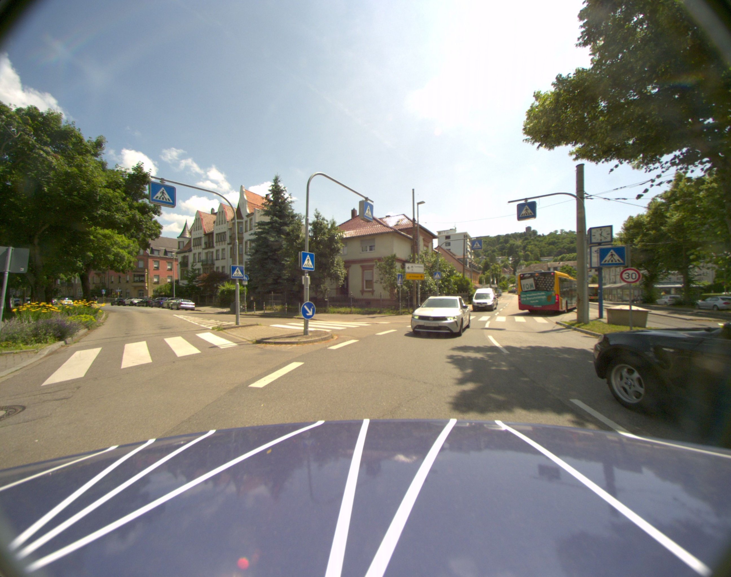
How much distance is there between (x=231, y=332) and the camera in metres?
11.3

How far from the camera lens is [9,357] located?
6.94m

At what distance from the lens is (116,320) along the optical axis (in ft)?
59.1

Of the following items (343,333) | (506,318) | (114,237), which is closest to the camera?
(343,333)

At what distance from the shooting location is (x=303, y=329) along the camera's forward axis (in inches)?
477

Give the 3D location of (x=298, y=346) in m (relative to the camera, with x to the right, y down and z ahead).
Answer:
(-2.03, 1.64, 7.58)

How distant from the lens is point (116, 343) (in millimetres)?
9337

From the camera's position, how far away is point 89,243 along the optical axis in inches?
635

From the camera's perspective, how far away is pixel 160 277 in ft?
210

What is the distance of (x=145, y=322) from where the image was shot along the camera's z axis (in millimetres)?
16013

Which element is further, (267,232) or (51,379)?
(267,232)

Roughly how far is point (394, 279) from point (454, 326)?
1118cm

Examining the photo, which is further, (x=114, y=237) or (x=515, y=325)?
(x=114, y=237)

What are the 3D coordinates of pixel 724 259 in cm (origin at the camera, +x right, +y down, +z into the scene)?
(895, -80, 644)

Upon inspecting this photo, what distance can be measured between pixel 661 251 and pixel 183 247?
80.4 metres

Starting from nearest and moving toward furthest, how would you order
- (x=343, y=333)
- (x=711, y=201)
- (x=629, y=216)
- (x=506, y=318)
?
(x=711, y=201) < (x=343, y=333) < (x=506, y=318) < (x=629, y=216)

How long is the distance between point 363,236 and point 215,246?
36.9m

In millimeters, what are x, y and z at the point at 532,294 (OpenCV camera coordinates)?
(11985, 257, 18548)

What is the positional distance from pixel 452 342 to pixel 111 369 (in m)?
9.15

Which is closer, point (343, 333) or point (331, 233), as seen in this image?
point (343, 333)

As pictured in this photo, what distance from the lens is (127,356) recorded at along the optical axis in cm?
720

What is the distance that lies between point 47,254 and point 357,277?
20370 millimetres

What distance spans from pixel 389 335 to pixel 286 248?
62.6 ft
